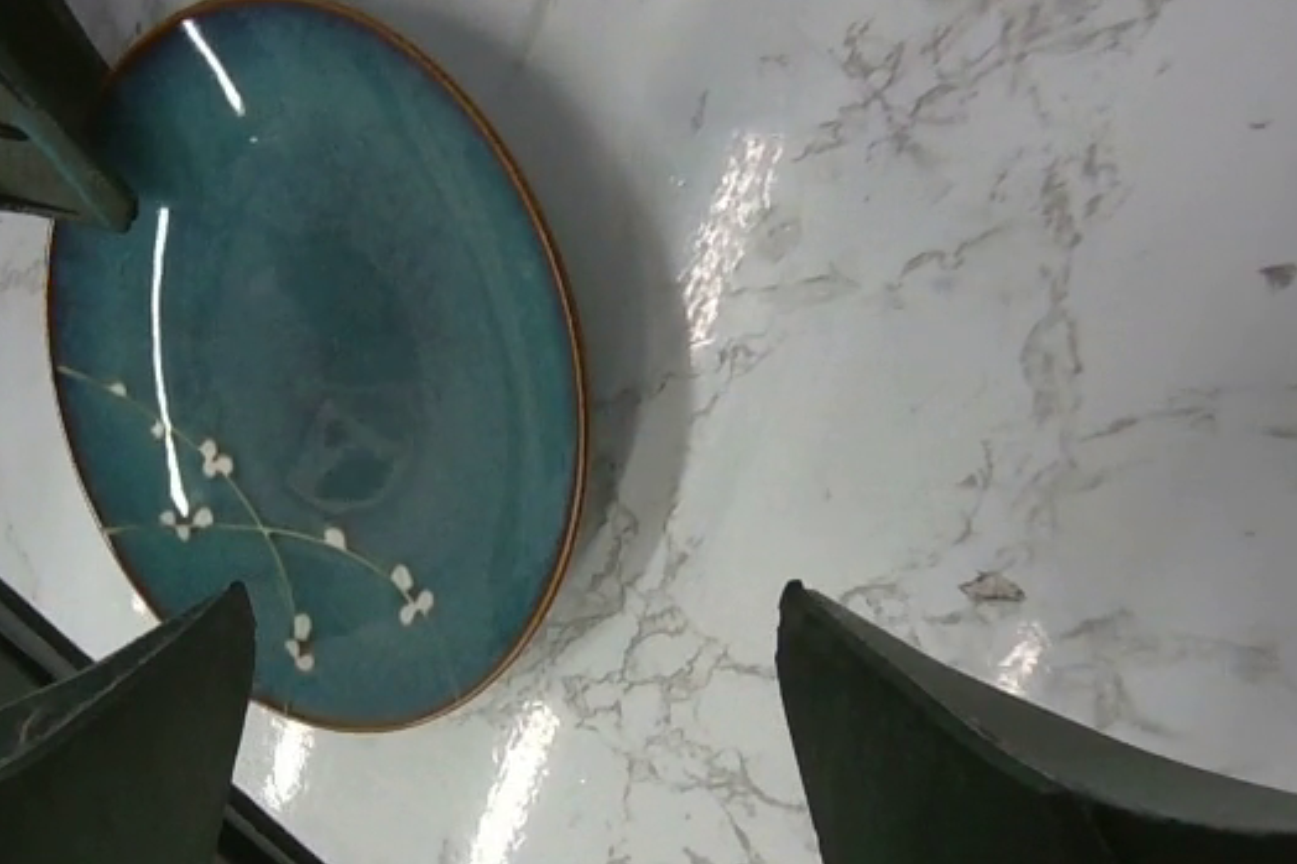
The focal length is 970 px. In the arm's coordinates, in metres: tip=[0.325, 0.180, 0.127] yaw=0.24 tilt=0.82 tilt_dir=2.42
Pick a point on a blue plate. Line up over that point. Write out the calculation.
Blue plate: at (320, 360)
Where the gripper would land: (754, 476)
Gap right in the picture ≈ -0.136 m
Gap up in the picture ≈ 0.023 m
Picture right, in the arm's axes = (cos(yaw), sin(yaw)) = (cos(0.24), sin(0.24)) = (0.971, 0.238)
Picture up, in the arm's axes = (-sin(yaw), cos(yaw)) = (-0.238, 0.971)
Move = gap right × picture right + gap up × picture up = -0.136 × (0.971, 0.238) + 0.023 × (-0.238, 0.971) = (-0.138, -0.010) m
New position = tip + move = (0.325, 0.180) + (-0.138, -0.010) = (0.187, 0.170) m
Distance to move = √((-0.138)² + (-0.010)²) = 0.138 m
Lined up to begin with (within 0.02 m)? 0.138 ≥ 0.02, so no
